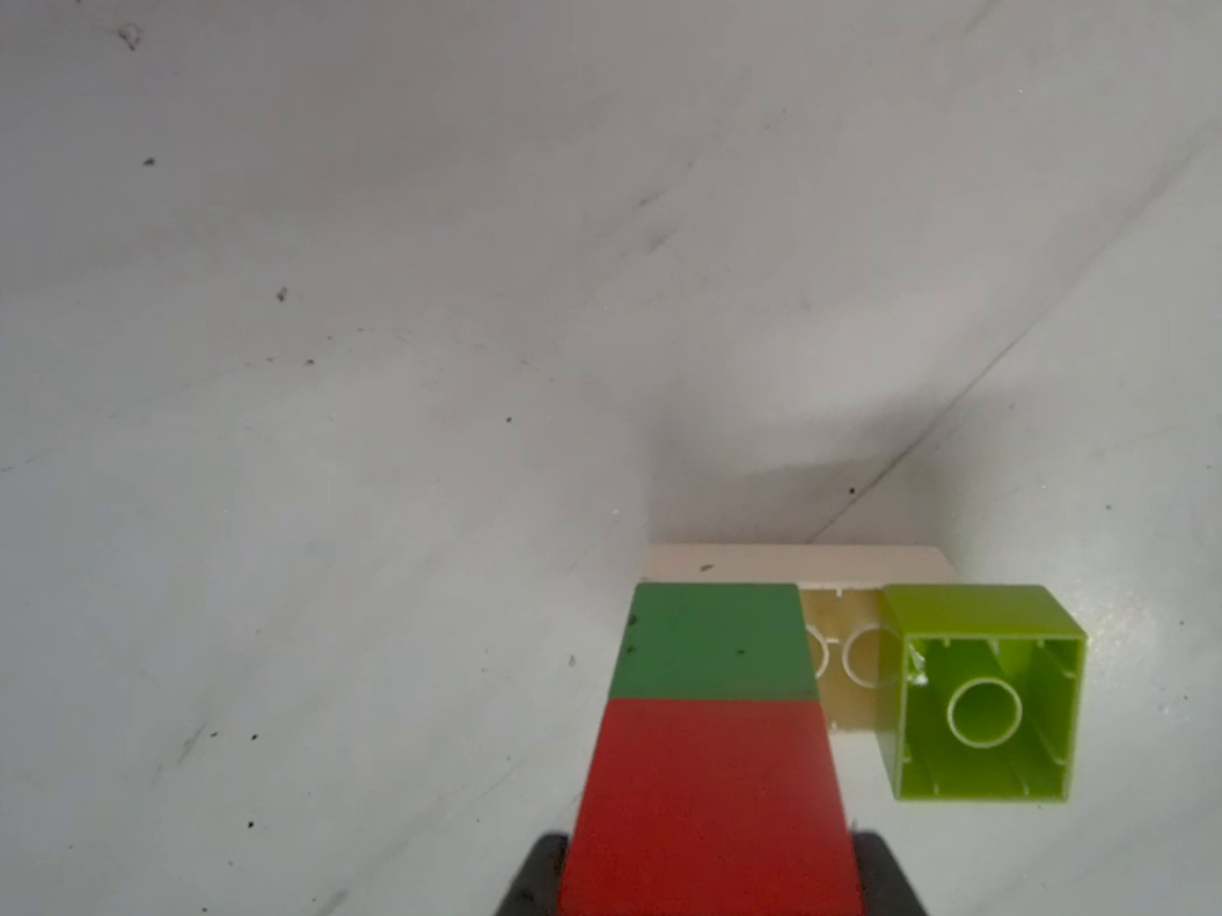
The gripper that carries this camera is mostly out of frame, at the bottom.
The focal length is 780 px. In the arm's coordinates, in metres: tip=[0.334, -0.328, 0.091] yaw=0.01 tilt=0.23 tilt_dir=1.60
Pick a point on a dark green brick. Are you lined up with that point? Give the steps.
Dark green brick: pixel (715, 640)
Where the gripper would land: (716, 881)
Offset right in the image: about 0.000 m
Offset up in the image: about 0.014 m
Image right, in the arm's axes = (cos(yaw), sin(yaw)) = (cos(0.01), sin(0.01)) = (1.000, 0.010)
Image up, in the arm's axes = (-sin(yaw), cos(yaw)) = (-0.010, 1.000)
Move = offset right * image right + offset up * image up = 0.000 * (1.000, 0.010) + 0.014 * (-0.010, 1.000) = (0.000, 0.014) m
New position = tip + move = (0.334, -0.328) + (0.000, 0.014) = (0.334, -0.314) m
Length of the move = sqrt(0.000^2 + 0.014^2) = 0.014 m
Lined up (within 0.02 m)? 0.014 < 0.02, so yes
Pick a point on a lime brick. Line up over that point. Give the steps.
Lime brick: pixel (983, 690)
Where the gripper would land: (716, 881)
Offset right in the image: about 0.047 m
Offset up in the image: about 0.000 m
Image right, in the arm's axes = (cos(yaw), sin(yaw)) = (cos(0.01), sin(0.01)) = (1.000, 0.010)
Image up, in the arm's axes = (-sin(yaw), cos(yaw)) = (-0.010, 1.000)
Move = offset right * image right + offset up * image up = 0.047 * (1.000, 0.010) + 0.000 * (-0.010, 1.000) = (0.047, 0.000) m
New position = tip + move = (0.334, -0.328) + (0.047, 0.000) = (0.381, -0.328) m
Length of the move = sqrt(0.047^2 + 0.000^2) = 0.047 m
Lined up already (within 0.02 m)? 0.047 >= 0.02, so no
